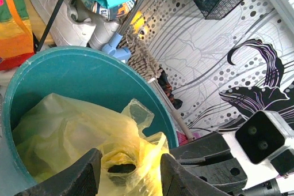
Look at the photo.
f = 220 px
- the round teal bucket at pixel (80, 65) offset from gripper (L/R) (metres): left by 0.079
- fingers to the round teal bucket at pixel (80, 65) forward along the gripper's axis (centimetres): 20.4
